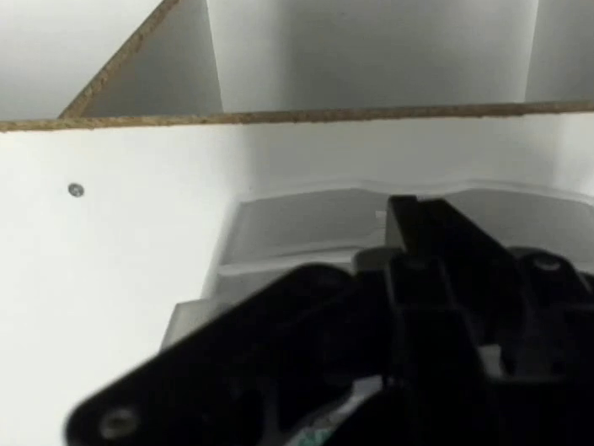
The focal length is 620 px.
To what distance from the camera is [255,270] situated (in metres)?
0.25

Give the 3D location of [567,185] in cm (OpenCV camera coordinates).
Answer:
(12.5, -1.8, 28.3)

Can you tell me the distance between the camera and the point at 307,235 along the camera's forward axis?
26.6cm

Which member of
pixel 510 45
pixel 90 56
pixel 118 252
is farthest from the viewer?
pixel 90 56

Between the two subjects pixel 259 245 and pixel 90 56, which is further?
pixel 90 56

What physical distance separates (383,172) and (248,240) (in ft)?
0.23

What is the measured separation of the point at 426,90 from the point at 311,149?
32.6cm

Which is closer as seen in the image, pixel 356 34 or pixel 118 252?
pixel 118 252

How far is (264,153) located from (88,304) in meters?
0.14

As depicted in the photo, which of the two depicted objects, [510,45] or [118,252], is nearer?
[118,252]

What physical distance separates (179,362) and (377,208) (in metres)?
0.19

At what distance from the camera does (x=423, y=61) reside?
22.12 inches

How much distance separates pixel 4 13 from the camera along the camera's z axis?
570 millimetres

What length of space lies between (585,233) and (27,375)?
1.096 feet

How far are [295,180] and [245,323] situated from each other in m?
0.19

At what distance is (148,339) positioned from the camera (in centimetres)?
36.7

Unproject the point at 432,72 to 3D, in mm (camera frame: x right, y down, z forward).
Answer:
(126, -139, 566)

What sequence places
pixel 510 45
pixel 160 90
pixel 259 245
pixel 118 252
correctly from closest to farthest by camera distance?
pixel 259 245, pixel 118 252, pixel 160 90, pixel 510 45

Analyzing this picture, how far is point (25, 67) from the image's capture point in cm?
59.9

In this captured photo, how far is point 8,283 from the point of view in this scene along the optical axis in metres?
0.35

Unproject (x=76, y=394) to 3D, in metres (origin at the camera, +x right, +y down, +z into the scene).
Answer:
(-0.141, 0.109, 0.402)

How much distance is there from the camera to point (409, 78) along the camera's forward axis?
57.2cm

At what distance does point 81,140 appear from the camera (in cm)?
29.2
